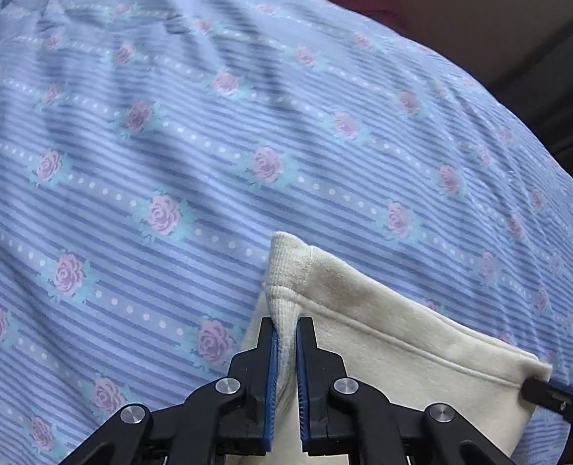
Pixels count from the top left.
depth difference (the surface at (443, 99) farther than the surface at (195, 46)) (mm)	44
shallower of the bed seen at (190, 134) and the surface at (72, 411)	surface at (72, 411)
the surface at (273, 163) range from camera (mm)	200
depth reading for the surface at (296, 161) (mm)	204
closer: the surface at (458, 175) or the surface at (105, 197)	surface at (105, 197)
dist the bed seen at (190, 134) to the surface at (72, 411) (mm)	196
